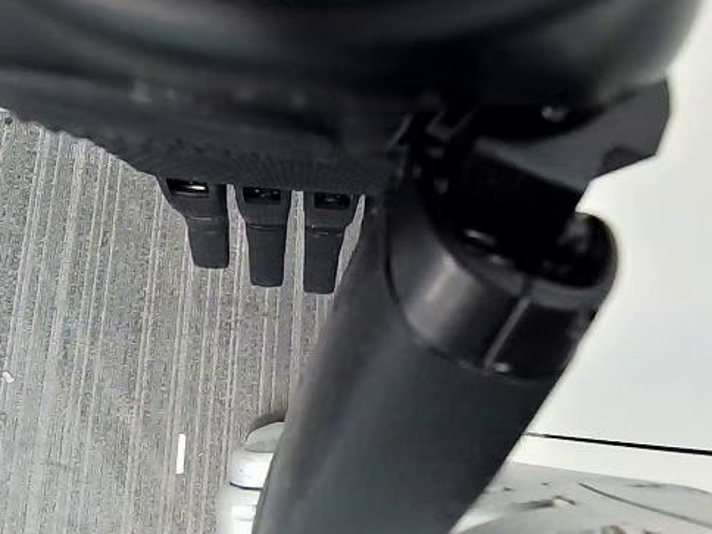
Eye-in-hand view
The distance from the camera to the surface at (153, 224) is 61.5cm.
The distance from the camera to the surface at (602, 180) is 41.7cm.
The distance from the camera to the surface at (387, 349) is 5.4cm.
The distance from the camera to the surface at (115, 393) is 56.4cm.
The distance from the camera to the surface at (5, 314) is 56.3cm.
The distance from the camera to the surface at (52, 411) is 54.9cm.
